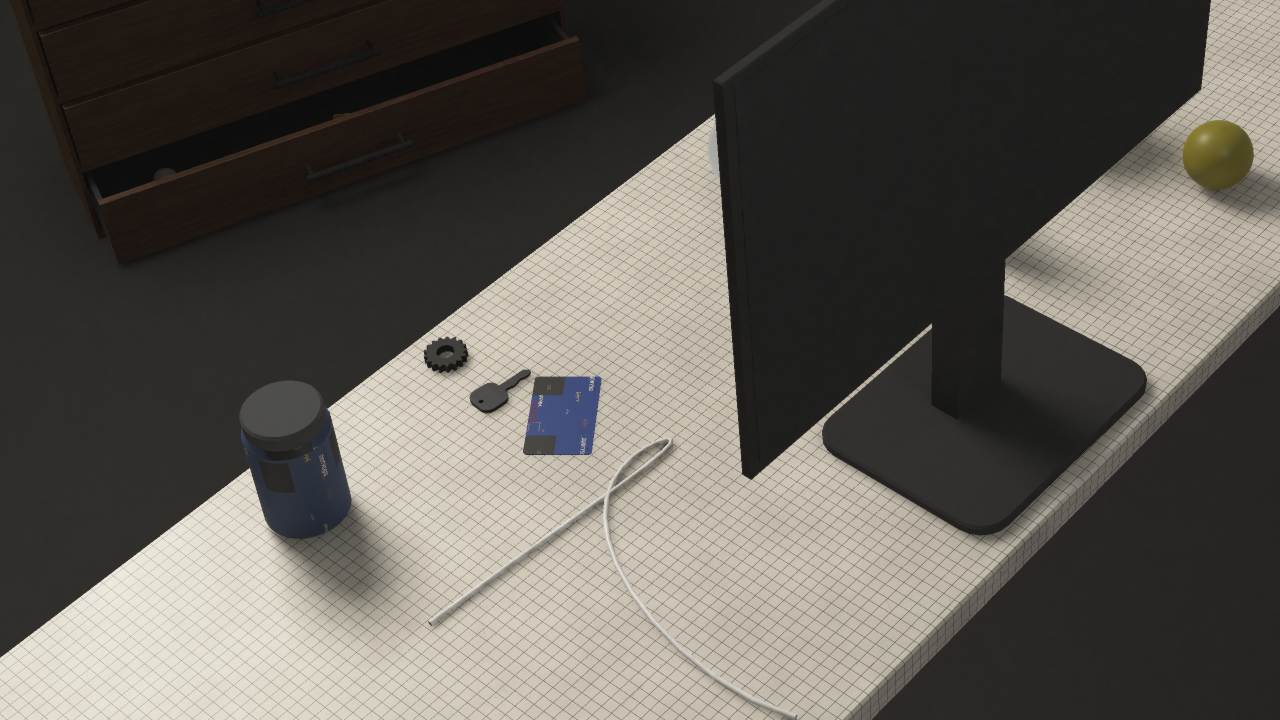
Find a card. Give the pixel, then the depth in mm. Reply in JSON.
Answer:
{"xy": [562, 415], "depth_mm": 1787}

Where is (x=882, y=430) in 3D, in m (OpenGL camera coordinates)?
(0.186, -0.054, -1.734)

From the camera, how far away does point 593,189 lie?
3390 millimetres

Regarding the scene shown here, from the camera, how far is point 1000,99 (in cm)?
153.9

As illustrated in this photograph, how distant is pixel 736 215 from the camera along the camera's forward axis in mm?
1359

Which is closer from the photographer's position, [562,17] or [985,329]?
[985,329]

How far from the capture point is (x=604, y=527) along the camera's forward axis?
5.559ft

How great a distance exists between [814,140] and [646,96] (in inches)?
85.73

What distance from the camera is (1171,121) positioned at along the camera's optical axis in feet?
6.519

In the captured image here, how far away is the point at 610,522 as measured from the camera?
170.2 cm

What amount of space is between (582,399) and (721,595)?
234 millimetres

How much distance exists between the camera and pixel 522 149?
347.4 cm

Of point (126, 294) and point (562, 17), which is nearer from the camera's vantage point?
point (126, 294)

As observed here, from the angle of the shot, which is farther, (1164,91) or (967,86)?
(1164,91)

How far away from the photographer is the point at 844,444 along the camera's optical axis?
1726mm

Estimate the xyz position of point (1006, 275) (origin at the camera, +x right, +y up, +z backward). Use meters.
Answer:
(0.301, 0.069, -1.862)

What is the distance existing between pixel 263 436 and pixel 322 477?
0.061 meters

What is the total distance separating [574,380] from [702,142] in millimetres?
314

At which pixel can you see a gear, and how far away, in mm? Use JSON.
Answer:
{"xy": [448, 361], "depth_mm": 1833}
